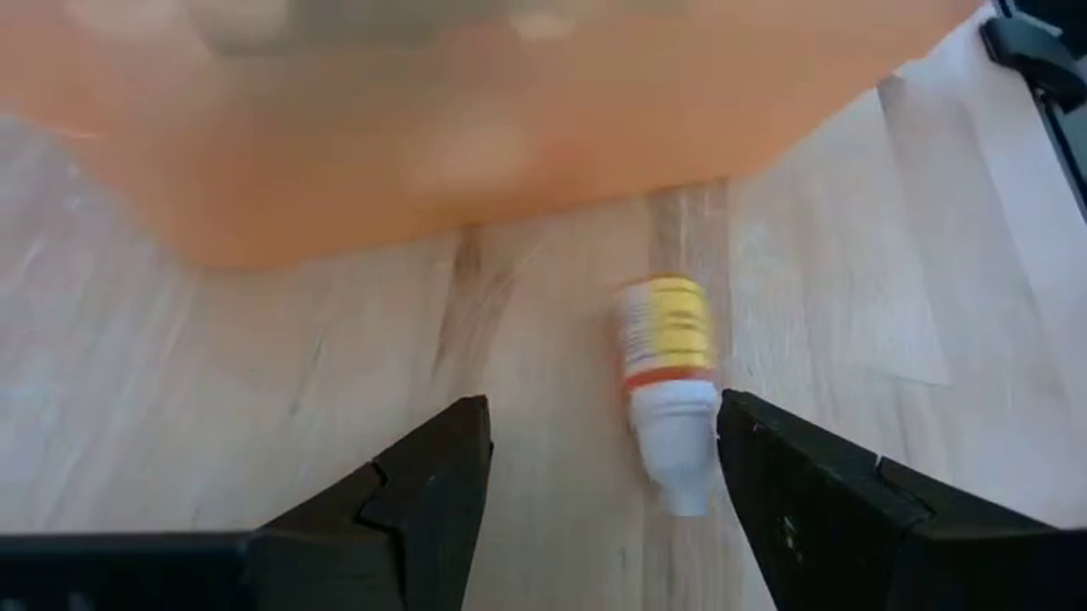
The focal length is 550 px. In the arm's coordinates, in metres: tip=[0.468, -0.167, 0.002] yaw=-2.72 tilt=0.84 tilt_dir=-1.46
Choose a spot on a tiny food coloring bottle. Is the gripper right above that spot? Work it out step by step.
Tiny food coloring bottle: at (668, 367)
Going straight down, the gripper lands at: (584, 416)
Error right in the picture ≈ 0.012 m
Error up in the picture ≈ 0.008 m
Picture right, in the arm's axes = (cos(yaw), sin(yaw)) = (cos(-2.72), sin(-2.72)) = (-0.912, -0.409)
Picture up, in the arm's axes = (-sin(yaw), cos(yaw)) = (0.409, -0.912)
Move = error right · picture right + error up · picture up = 0.012 · (-0.912, -0.409) + 0.008 · (0.409, -0.912) = (-0.008, -0.012) m
New position = tip + move = (0.468, -0.167) + (-0.008, -0.012) = (0.460, -0.179) m
Distance to move = √((-0.008)² + (-0.012)²) = 0.014 m
Lined up (within 0.02 m)? 0.014 < 0.02, so yes
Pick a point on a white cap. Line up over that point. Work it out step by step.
White cap: at (683, 467)
Going straight down, the gripper lands at: (584, 416)
Error right in the picture ≈ 0.015 m
Error up in the picture ≈ -0.012 m
Picture right, in the arm's axes = (cos(yaw), sin(yaw)) = (cos(-2.72), sin(-2.72)) = (-0.912, -0.409)
Picture up, in the arm's axes = (-sin(yaw), cos(yaw)) = (0.409, -0.912)
Move = error right · picture right + error up · picture up = 0.015 · (-0.912, -0.409) + (-0.012) · (0.409, -0.912) = (-0.019, 0.005) m
New position = tip + move = (0.468, -0.167) + (-0.019, 0.005) = (0.449, -0.162) m
Distance to move = √((-0.019)² + 0.005²) = 0.01965 m
Lined up already (within 0.02 m)? 0.01965 < 0.02, so yes
